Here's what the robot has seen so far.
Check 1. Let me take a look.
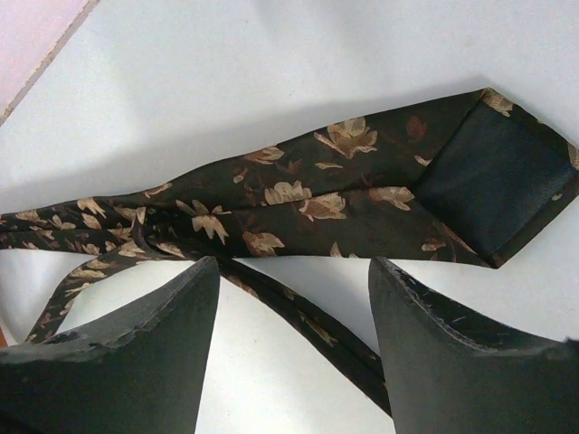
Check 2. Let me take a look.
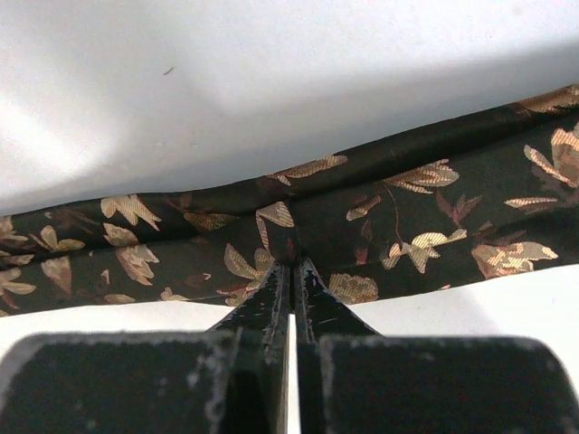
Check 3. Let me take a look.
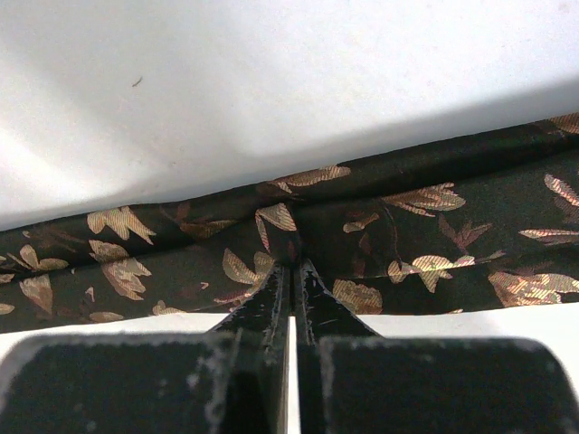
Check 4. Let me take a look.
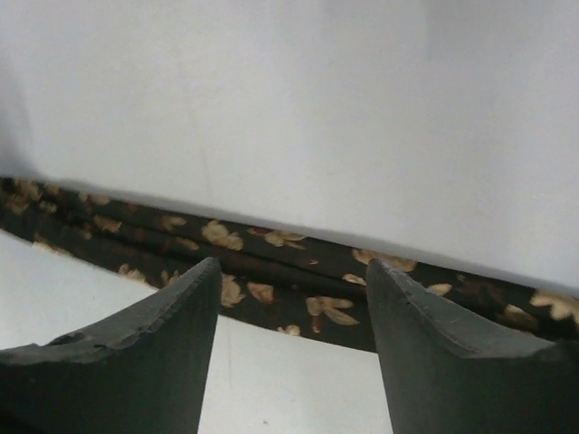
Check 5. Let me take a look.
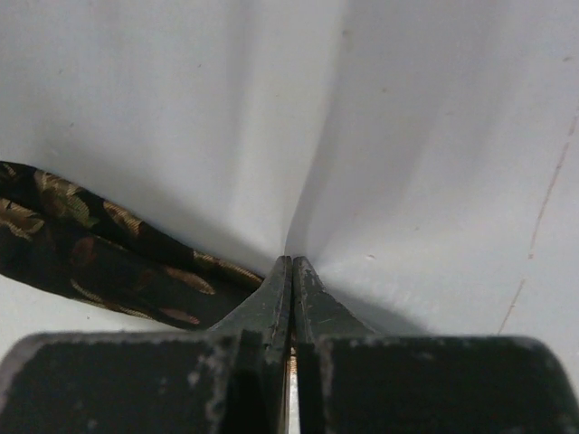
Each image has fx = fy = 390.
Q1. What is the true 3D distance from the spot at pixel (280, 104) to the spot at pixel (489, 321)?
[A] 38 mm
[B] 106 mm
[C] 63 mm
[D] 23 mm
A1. [B] 106 mm

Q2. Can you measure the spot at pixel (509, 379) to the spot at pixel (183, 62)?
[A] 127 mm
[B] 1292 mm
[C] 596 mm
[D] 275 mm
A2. [A] 127 mm

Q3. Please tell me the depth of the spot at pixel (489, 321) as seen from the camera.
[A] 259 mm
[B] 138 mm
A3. [B] 138 mm

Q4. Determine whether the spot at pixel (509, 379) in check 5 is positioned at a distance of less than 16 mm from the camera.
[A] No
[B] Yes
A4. [A] No

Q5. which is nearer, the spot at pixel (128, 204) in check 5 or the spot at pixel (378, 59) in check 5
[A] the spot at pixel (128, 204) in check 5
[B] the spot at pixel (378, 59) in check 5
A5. [B] the spot at pixel (378, 59) in check 5

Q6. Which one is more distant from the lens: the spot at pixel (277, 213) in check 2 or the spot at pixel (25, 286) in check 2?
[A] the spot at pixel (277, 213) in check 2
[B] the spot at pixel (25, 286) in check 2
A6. [B] the spot at pixel (25, 286) in check 2

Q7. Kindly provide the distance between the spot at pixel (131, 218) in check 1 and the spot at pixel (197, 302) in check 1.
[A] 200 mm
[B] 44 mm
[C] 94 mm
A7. [A] 200 mm

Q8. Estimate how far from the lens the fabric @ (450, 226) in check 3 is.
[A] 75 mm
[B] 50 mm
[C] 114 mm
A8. [C] 114 mm

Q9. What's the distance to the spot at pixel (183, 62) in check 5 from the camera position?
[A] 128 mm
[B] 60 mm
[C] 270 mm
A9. [A] 128 mm

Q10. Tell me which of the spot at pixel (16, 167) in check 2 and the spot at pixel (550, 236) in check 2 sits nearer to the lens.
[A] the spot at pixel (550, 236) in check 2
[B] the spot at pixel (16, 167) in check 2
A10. [A] the spot at pixel (550, 236) in check 2

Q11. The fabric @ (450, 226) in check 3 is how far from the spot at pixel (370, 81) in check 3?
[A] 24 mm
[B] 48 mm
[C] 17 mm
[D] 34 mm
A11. [B] 48 mm

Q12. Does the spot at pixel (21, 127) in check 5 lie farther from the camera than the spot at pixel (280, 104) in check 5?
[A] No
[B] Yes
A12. [B] Yes

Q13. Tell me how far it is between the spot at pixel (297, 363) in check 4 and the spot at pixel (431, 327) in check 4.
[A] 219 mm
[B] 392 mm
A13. [A] 219 mm

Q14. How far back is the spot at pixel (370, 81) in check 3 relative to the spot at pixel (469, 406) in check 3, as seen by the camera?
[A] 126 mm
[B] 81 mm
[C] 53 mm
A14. [B] 81 mm

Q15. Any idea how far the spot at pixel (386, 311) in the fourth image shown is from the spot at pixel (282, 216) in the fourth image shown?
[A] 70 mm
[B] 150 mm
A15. [B] 150 mm

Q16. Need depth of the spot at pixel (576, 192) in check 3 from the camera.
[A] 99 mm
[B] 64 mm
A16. [A] 99 mm

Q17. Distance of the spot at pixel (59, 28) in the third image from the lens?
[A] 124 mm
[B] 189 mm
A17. [A] 124 mm

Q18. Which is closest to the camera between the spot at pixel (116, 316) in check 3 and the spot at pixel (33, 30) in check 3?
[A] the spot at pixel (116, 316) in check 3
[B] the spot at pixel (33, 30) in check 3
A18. [B] the spot at pixel (33, 30) in check 3

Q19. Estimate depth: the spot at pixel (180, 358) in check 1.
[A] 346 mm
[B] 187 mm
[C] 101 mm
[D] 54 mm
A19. [C] 101 mm

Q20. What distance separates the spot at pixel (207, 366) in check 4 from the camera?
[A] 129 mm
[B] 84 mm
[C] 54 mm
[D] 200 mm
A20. [A] 129 mm

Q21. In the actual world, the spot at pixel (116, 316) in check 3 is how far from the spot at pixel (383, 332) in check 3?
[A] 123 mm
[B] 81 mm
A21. [A] 123 mm

